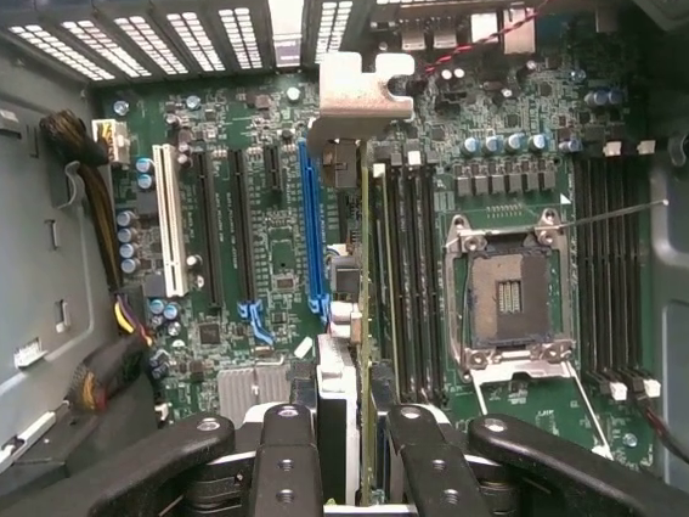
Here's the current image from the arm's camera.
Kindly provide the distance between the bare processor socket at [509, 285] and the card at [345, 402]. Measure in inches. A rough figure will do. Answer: Around 8 in
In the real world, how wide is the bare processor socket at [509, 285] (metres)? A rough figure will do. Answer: Around 0.07 m
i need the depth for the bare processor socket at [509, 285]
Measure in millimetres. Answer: Around 290 mm
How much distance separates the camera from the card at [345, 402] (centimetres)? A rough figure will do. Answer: Around 12 cm
